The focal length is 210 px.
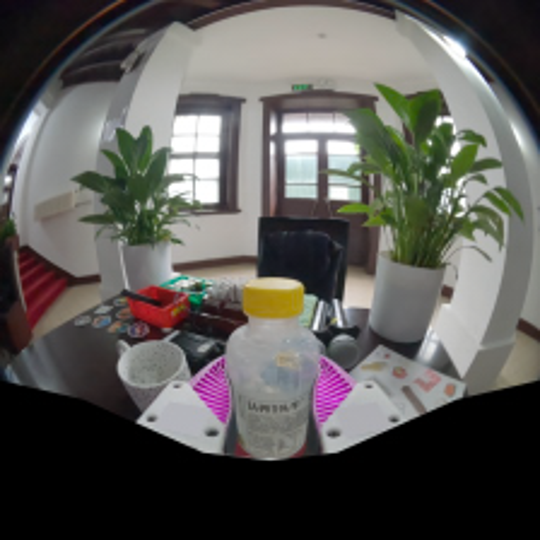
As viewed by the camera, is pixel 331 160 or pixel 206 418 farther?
pixel 331 160

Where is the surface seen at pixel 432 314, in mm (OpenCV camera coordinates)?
(329, 92, 325)

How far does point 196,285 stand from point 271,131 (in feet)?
10.63

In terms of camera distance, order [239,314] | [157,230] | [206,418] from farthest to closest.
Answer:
[157,230] > [239,314] > [206,418]

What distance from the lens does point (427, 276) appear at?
28.9 cm

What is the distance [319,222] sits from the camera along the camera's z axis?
0.93 metres

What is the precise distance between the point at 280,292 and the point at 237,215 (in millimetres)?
3432

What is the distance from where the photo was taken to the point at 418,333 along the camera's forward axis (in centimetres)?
33.3

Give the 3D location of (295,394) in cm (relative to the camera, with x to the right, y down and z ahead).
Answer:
(1.3, 6.7, 9.9)

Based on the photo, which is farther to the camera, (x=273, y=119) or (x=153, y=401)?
(x=273, y=119)

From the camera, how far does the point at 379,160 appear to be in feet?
1.05

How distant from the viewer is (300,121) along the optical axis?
115.60 inches

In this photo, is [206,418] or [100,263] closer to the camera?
[206,418]

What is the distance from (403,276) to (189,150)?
11.451 ft

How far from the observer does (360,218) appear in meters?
3.12

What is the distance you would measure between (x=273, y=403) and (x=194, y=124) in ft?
12.45

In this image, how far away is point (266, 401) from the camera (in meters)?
0.10

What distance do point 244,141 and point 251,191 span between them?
0.90 metres

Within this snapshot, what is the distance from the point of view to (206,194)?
314.6 cm

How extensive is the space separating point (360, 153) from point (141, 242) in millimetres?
3416

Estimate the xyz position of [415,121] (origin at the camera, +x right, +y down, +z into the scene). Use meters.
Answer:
(0.250, -0.254, 0.220)

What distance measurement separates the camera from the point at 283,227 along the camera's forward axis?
996 millimetres

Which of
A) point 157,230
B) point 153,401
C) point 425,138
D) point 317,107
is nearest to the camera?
point 153,401
